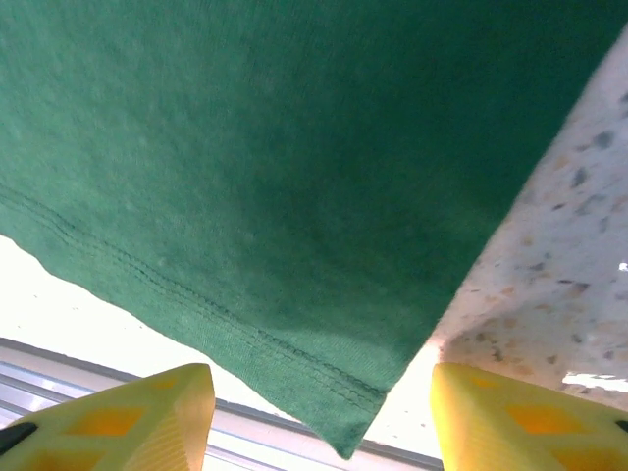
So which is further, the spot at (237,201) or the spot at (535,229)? spot at (237,201)
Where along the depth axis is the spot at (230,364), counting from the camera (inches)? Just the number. 4.8
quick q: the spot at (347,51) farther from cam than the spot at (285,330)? no
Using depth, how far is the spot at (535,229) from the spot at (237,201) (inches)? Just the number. 2.5
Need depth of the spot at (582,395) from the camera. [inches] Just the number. 3.3
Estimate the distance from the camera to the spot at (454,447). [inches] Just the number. 3.1
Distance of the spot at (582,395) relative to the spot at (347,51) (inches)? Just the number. 3.4
